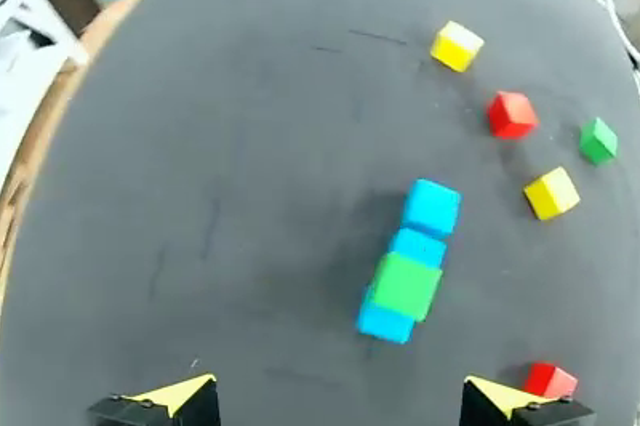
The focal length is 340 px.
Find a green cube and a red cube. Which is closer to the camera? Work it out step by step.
Green cube: pixel (407, 282), depth ≈ 18.0 cm
Red cube: pixel (512, 116), depth ≈ 23.3 cm
Comparison: 18.0 < 23.3
Closer to the camera: green cube
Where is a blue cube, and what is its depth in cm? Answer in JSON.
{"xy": [431, 207], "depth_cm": 21.6}
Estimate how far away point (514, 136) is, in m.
0.26
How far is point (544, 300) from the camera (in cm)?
24.3
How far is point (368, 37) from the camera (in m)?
0.27
